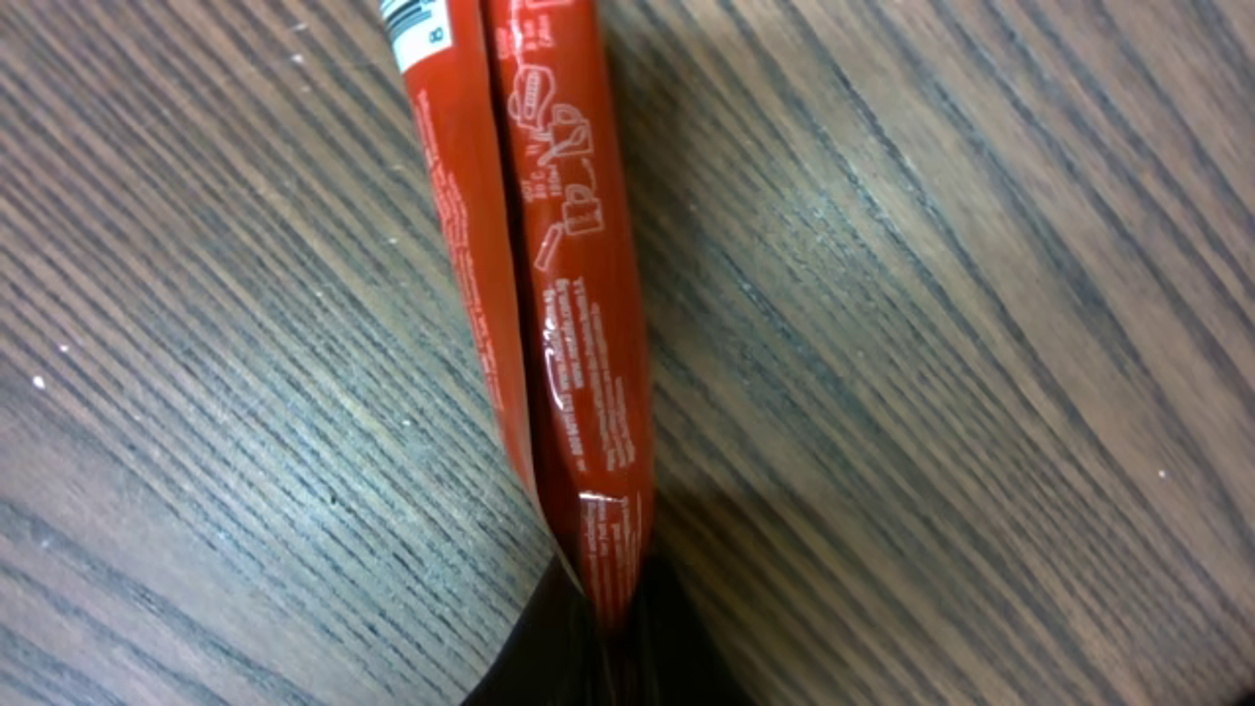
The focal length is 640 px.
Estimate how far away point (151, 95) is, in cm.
8.7
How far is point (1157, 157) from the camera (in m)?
0.084
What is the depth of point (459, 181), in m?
0.075
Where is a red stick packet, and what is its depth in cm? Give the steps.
Location: (512, 97)
Endpoints: (472, 322), (636, 277)
Apparent size = sqrt((636 - 472)^2 + (322 - 277)^2) = 170 px
True size: about 2.1 cm
Distance = focal length * true size / apparent size = 640 * 2.1 / 170 = 7.9 cm
